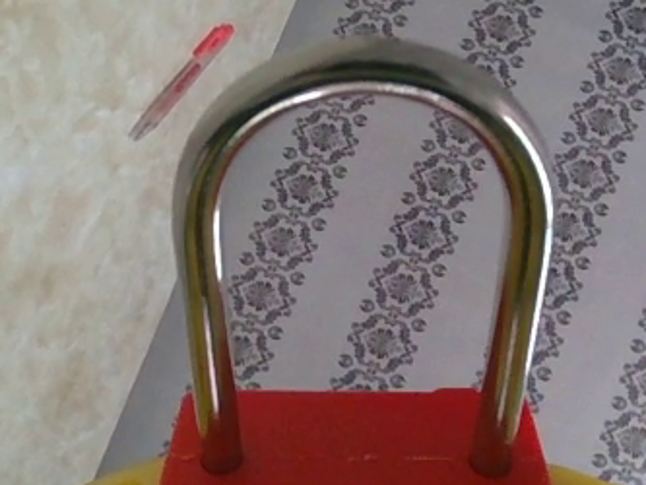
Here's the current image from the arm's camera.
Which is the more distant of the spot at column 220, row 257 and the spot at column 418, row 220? The spot at column 418, row 220.
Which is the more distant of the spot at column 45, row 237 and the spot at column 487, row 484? The spot at column 45, row 237.
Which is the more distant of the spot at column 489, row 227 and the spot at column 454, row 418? The spot at column 489, row 227.
